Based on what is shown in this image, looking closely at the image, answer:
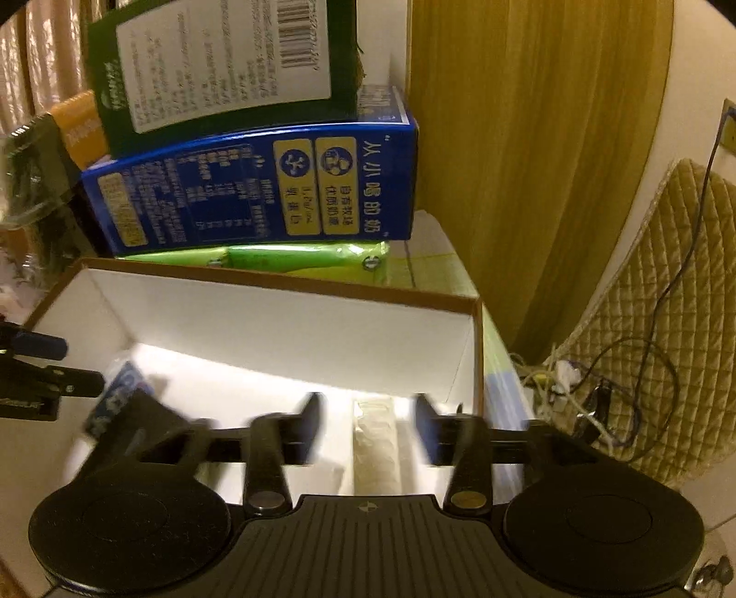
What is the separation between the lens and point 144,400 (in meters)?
0.218

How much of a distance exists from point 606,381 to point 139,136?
0.783 m

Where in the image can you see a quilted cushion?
(666,299)

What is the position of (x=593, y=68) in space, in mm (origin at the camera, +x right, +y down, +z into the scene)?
(343, -379, 327)

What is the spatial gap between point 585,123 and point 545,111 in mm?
88

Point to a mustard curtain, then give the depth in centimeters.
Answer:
(528, 160), 44.3 centimeters

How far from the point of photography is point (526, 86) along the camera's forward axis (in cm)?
35.5

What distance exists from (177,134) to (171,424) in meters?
0.206

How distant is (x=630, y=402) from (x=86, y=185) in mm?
854

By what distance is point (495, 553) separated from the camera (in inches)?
1.71

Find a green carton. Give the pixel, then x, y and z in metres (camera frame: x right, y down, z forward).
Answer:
(221, 69), at (-0.093, -0.160, 0.164)

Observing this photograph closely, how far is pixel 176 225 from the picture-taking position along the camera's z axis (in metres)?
0.244

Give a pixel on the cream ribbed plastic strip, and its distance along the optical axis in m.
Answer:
[376,451], 0.198 m

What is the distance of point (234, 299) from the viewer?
0.223m

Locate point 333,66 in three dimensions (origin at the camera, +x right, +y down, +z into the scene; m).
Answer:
(-0.020, -0.154, 0.168)

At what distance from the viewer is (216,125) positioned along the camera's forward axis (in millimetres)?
193

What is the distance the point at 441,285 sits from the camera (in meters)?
0.373

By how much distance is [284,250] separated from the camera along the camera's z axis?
0.259 meters

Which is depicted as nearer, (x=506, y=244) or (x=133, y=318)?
(x=133, y=318)

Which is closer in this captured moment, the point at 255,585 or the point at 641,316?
the point at 255,585

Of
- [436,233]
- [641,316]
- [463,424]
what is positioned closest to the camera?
[463,424]
